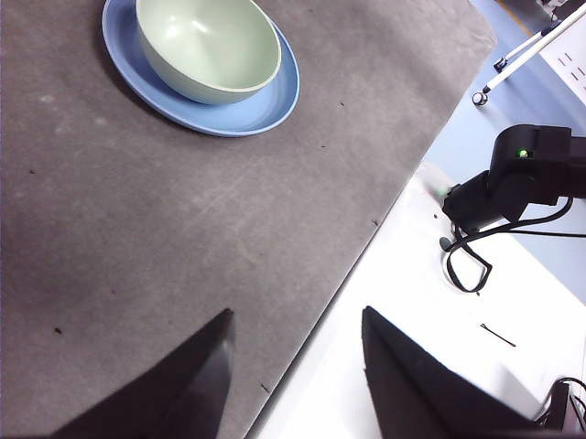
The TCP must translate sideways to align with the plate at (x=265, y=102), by four centimetres to the left.
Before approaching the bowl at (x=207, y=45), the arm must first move ten centimetres to the left and nine centimetres up.
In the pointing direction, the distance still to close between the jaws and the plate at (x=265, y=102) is thirty-seven centimetres.
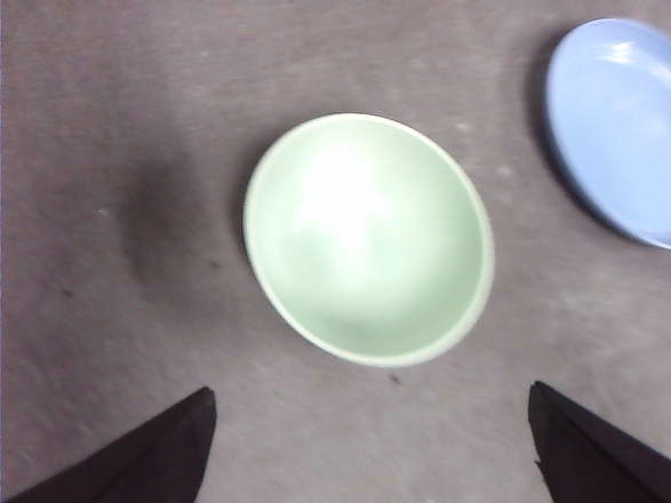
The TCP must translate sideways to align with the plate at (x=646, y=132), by twenty-three centimetres to the right.
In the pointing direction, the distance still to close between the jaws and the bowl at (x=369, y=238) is twenty-one centimetres.
